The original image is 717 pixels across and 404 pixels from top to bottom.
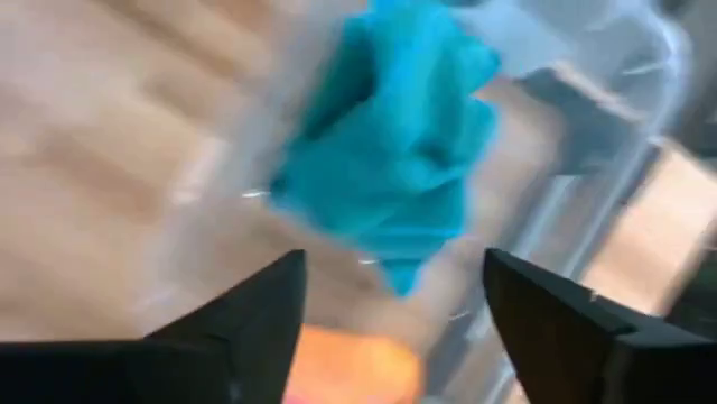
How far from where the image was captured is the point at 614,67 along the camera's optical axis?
1.101 ft

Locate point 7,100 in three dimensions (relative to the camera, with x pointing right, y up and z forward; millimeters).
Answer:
(-277, 79, 280)

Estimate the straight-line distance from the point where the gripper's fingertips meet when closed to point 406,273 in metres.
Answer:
0.151

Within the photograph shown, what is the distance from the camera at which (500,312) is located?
0.095 meters

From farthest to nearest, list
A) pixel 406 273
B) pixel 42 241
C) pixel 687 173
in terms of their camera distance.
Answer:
pixel 687 173, pixel 42 241, pixel 406 273

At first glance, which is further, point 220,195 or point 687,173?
point 687,173

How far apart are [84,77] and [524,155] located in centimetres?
37.5

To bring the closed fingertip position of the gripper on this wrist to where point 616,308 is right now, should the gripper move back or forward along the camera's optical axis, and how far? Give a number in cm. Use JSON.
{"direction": "back", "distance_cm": 3.9}

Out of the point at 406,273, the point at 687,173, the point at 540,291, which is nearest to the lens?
the point at 540,291

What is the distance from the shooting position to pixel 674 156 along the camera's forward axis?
0.353 meters

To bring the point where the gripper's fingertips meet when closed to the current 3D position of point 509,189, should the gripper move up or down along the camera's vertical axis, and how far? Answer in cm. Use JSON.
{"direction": "up", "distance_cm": 3.1}

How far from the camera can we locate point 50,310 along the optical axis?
29.6 cm

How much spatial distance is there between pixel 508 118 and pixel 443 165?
144 millimetres

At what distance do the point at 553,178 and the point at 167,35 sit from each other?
1.168ft

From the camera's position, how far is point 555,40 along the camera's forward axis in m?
0.327

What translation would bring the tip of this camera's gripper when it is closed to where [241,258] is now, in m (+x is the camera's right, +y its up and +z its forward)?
(-0.116, -0.029, 0.202)

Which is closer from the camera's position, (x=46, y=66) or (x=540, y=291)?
(x=540, y=291)

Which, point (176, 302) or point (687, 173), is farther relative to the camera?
point (687, 173)

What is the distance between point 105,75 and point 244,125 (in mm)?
113

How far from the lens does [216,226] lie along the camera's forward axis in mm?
306

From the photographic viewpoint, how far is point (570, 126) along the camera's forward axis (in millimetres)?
336

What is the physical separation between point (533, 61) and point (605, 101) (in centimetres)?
8.1

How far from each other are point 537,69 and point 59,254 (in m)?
0.437

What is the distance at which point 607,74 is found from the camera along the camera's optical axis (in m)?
0.335

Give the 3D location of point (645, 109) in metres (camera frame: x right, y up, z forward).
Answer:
(0.268, 0.089, 0.344)

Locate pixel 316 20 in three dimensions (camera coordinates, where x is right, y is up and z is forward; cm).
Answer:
(-4.0, 15.1, 30.1)

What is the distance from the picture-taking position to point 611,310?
0.069 metres
